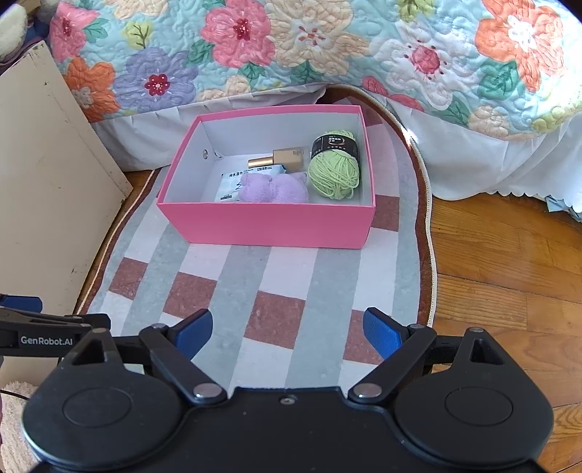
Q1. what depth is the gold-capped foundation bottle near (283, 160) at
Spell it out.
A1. eighteen inches

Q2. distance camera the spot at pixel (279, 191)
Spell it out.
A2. fifteen inches

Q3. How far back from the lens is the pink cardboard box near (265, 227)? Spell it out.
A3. fourteen inches

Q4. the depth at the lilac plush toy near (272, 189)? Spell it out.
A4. fifteen inches

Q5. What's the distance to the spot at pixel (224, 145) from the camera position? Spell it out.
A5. nineteen inches

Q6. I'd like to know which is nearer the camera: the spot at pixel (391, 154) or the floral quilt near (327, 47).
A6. the floral quilt near (327, 47)

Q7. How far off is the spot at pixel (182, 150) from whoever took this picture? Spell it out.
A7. fifteen inches

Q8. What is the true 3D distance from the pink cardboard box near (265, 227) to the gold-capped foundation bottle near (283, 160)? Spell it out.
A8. six inches

